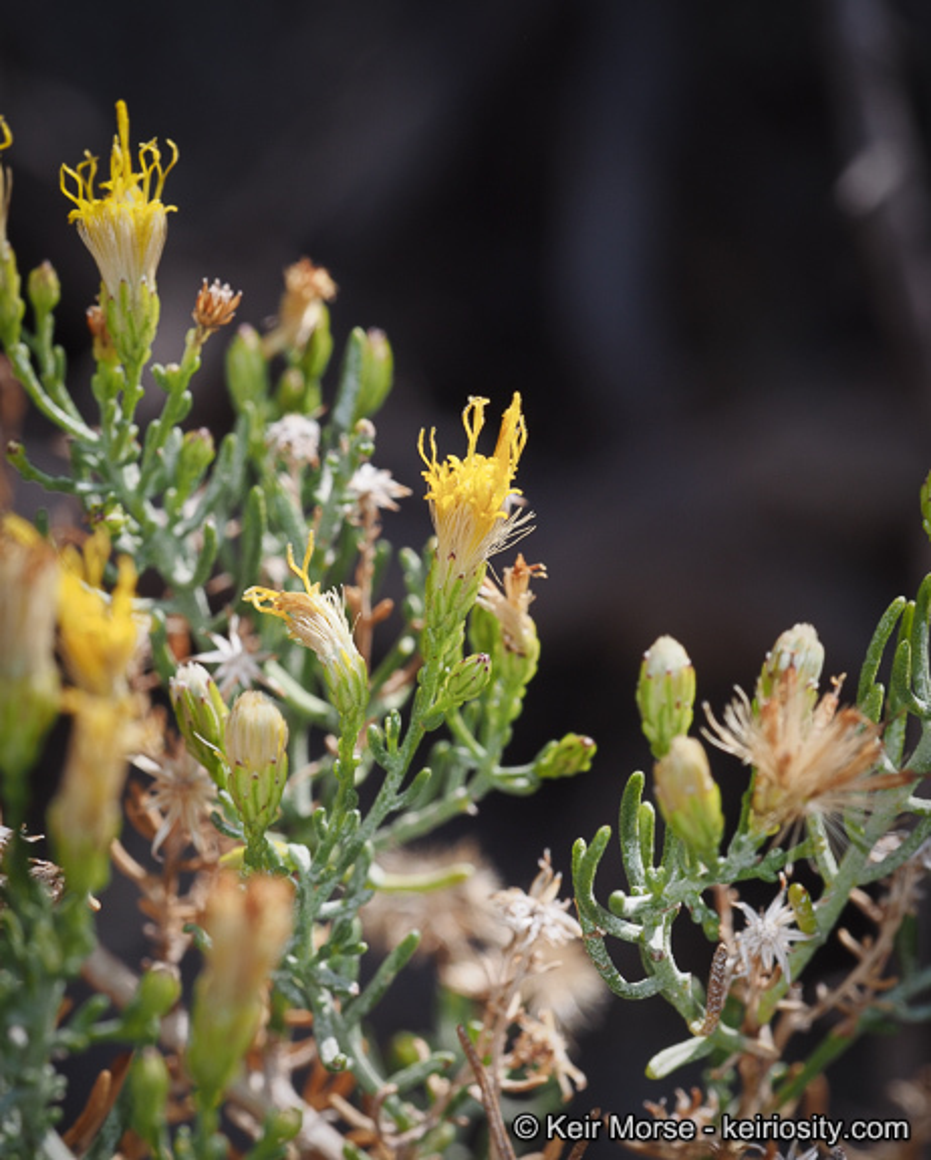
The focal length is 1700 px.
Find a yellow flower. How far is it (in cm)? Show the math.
Position in the image: (91, 788)
Edges: (77, 893), (103, 697)
Size in the image = √((103 - 77)² + (893 - 697)²) = 198 px
Actual size ≈ 1.0 cm
Distance from the camera = focal length · actual size / size in the image = 1700 · 1.0 / 198 = 8.6 cm
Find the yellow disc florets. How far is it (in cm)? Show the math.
Position in the image: (121, 210)
Edges: (117, 101), (131, 293)
Size in the image = √((131 - 117)² + (293 - 101)²) = 193 px
Actual size ≈ 1.3 cm
Distance from the camera = focal length · actual size / size in the image = 1700 · 1.3 / 193 = 11.5 cm
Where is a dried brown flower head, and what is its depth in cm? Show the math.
Position in the image: (803, 754)
Edges: (706, 707), (889, 788)
Size in the image = √((889 - 706)² + (788 - 707)²) = 200 px
Actual size ≈ 1.2 cm
Distance from the camera = focal length · actual size / size in the image = 1700 · 1.2 / 200 = 10.2 cm
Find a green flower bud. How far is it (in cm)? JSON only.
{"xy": [256, 760], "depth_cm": 10.5}
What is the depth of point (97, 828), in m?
0.087
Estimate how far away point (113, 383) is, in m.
0.124
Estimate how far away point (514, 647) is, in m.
0.121
